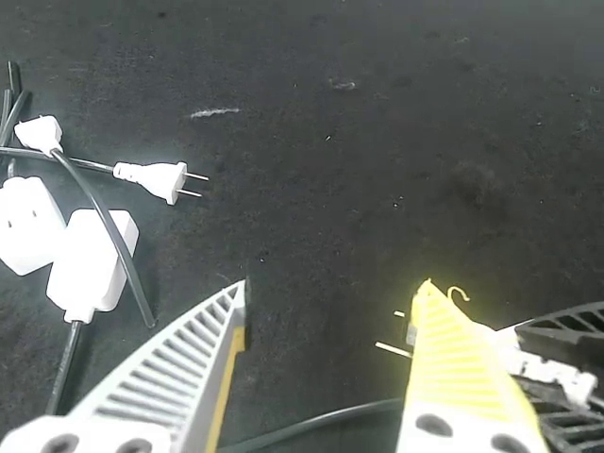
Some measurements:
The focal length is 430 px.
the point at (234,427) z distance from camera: 18.1 cm.
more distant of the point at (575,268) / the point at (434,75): The point at (434,75).
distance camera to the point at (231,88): 30.4 cm.
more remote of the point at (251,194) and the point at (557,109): The point at (557,109).
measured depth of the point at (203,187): 25.1 cm.
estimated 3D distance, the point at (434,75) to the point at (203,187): 19.2 cm.
